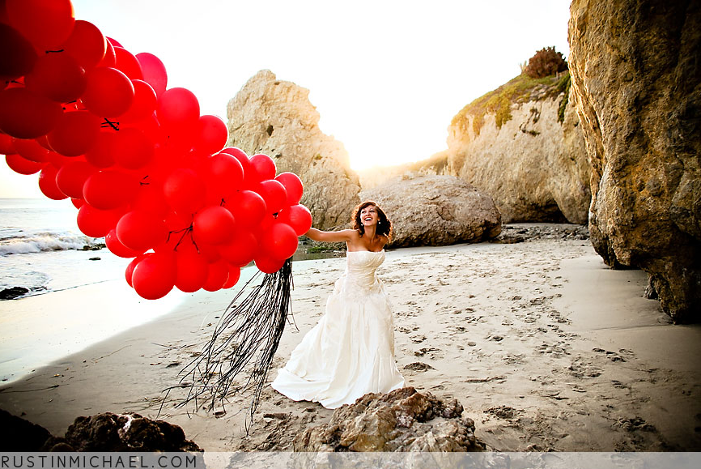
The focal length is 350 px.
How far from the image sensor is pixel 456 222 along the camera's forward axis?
12.0 meters

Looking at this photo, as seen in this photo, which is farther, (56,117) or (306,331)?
(306,331)

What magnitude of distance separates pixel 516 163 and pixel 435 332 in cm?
1524

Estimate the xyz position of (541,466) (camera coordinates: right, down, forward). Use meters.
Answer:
(1.04, 1.26, 1.89)

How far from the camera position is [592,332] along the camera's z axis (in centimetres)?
382

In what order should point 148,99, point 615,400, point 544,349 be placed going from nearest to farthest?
point 148,99, point 615,400, point 544,349

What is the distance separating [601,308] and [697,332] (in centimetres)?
118

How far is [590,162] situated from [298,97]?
1900 cm

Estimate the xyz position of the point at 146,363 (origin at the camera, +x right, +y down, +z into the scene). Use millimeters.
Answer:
(-2237, 1412, 3861)

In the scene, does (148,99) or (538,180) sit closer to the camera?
(148,99)

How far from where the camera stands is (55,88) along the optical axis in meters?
1.29

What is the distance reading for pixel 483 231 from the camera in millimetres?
12027

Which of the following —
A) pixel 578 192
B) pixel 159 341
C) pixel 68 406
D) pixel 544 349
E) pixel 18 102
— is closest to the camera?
pixel 18 102

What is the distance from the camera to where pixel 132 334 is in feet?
16.0

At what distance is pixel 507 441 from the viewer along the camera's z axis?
2.15 metres

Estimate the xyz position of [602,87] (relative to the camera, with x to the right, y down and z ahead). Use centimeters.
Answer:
(256, -150, 356)

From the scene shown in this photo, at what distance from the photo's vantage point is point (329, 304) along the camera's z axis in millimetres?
3515

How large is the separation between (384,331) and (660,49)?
10.7 ft

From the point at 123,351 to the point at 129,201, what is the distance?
3.51 metres

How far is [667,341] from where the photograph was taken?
321 cm

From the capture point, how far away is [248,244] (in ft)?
5.85

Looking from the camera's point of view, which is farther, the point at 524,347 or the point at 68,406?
the point at 524,347

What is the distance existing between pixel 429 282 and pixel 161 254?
18.3 ft
